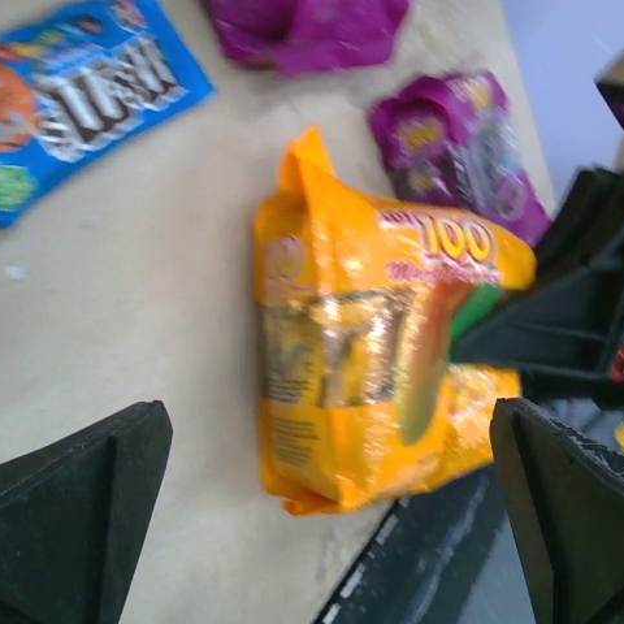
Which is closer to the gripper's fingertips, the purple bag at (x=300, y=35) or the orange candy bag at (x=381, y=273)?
the orange candy bag
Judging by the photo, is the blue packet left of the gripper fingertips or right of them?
left
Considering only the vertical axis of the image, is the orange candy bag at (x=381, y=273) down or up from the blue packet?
down
